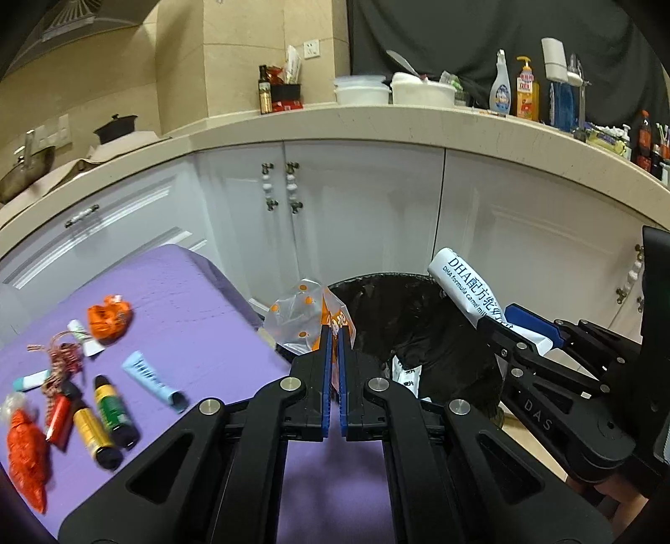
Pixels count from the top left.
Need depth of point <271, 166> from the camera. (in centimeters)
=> about 55.9cm
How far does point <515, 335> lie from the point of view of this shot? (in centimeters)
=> about 13.0cm
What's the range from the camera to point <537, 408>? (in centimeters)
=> about 7.4cm
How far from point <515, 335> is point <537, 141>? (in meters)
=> about 0.298m
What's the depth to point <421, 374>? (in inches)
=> about 16.2in
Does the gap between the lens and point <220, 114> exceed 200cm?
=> no
